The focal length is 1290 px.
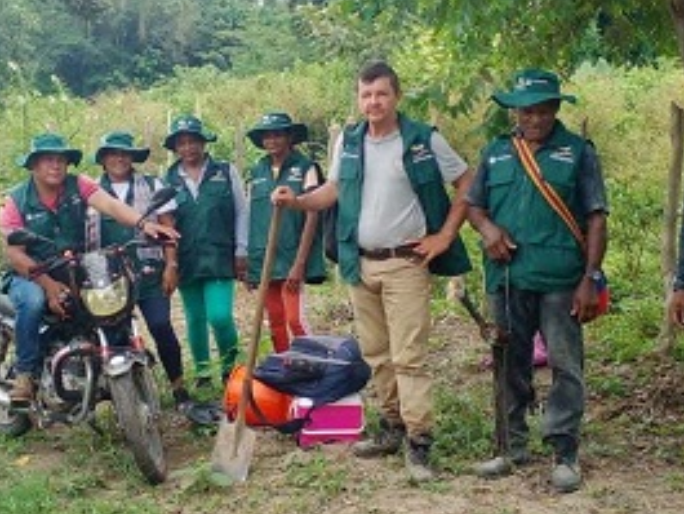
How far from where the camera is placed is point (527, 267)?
5.65 metres

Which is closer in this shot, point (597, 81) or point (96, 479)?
point (96, 479)

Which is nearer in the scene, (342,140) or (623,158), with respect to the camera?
(342,140)

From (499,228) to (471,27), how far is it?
1285mm

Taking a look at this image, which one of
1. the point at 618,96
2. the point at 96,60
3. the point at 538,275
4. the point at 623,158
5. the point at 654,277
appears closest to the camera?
the point at 538,275

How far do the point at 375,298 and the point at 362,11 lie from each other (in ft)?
5.72

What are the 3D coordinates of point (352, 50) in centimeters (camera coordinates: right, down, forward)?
(14, -301, 1890)

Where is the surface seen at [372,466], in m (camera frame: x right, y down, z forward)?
(0.14, 0.98, 6.13)

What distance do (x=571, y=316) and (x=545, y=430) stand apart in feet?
1.69

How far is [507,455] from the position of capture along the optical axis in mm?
5983

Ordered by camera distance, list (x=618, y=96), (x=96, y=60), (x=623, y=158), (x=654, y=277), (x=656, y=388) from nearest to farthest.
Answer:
(x=656, y=388)
(x=654, y=277)
(x=623, y=158)
(x=618, y=96)
(x=96, y=60)

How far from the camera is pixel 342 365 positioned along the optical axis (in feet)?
21.4

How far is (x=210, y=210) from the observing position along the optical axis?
744 cm

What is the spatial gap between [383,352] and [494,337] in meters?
0.57

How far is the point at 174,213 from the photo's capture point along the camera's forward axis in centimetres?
703

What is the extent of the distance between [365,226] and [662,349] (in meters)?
2.83

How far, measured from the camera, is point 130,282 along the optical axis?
20.8 feet

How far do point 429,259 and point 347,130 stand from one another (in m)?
0.75

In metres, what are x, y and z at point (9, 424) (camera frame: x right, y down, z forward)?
(-1.86, 0.94, 7.12)

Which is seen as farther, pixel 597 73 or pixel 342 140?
pixel 597 73

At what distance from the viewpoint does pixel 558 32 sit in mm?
7234

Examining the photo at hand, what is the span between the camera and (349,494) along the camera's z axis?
18.8 ft

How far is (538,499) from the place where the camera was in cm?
558
